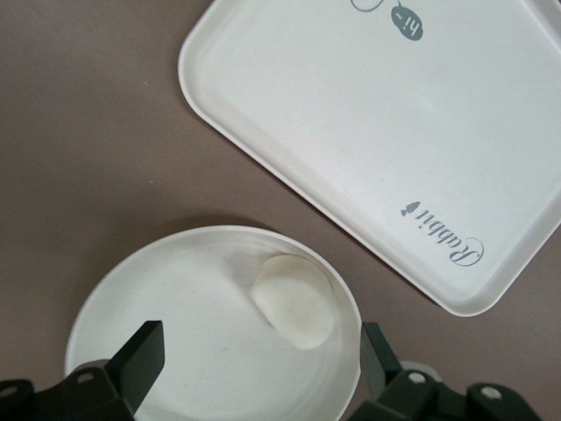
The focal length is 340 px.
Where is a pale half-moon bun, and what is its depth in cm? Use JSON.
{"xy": [294, 300], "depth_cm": 21.7}
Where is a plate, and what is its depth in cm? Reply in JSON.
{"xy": [175, 298], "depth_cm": 23.5}
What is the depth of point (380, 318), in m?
0.273
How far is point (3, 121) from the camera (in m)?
0.199
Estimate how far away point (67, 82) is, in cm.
20.1
